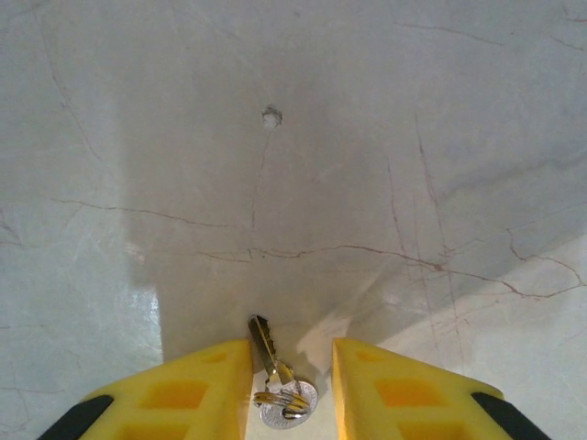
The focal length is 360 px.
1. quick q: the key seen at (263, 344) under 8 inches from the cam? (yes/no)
yes
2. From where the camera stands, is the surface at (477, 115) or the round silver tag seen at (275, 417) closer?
surface at (477, 115)
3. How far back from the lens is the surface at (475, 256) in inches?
3.5
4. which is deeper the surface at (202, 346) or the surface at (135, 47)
surface at (202, 346)
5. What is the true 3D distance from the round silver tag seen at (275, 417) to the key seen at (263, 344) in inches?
1.0
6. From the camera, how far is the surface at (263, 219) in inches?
3.2
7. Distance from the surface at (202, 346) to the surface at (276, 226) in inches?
1.4
